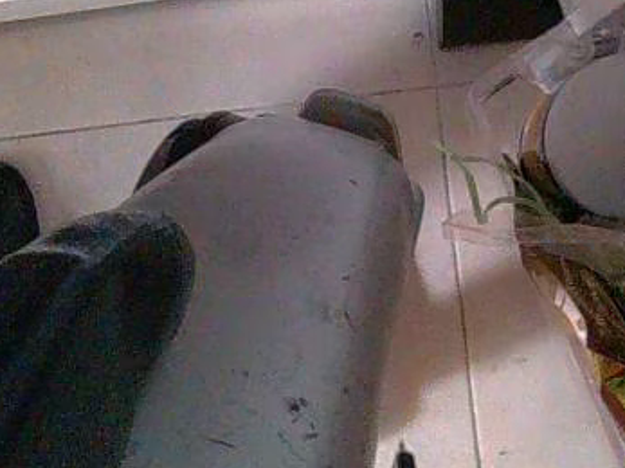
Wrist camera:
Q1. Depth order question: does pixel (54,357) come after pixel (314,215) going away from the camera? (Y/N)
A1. N.

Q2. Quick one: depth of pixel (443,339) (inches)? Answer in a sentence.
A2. The depth of pixel (443,339) is 22.2 inches.

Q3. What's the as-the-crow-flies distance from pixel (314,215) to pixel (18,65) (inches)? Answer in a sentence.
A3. The 3D distance between pixel (314,215) and pixel (18,65) comes to 18.8 inches.

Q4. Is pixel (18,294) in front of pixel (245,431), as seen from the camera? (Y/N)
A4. Y.

